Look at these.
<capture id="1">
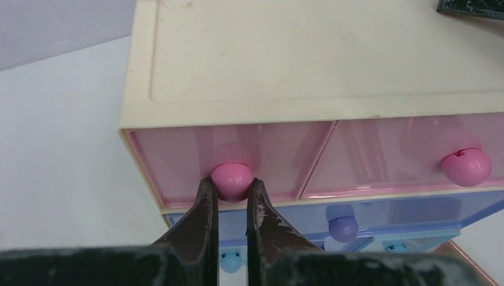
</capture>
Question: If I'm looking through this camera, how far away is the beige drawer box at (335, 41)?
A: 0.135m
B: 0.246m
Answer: A

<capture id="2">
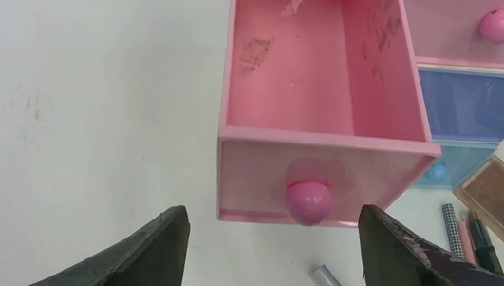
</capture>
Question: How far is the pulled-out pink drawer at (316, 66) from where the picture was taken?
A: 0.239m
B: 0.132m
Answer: A

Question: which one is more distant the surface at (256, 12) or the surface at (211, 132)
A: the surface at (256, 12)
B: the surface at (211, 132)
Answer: B

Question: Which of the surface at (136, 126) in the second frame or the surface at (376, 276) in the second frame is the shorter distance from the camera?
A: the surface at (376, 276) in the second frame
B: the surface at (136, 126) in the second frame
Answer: A

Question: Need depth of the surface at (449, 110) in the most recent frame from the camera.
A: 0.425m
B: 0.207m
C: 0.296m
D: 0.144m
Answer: C

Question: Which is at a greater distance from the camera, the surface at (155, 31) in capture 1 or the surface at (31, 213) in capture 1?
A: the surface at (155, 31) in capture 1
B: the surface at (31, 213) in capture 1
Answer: B

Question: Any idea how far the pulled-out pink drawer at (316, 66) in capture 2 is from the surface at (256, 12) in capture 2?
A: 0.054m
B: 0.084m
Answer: A

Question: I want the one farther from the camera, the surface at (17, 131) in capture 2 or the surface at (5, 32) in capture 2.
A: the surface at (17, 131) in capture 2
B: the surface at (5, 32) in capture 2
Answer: B

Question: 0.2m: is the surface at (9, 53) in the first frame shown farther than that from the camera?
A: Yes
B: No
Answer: A

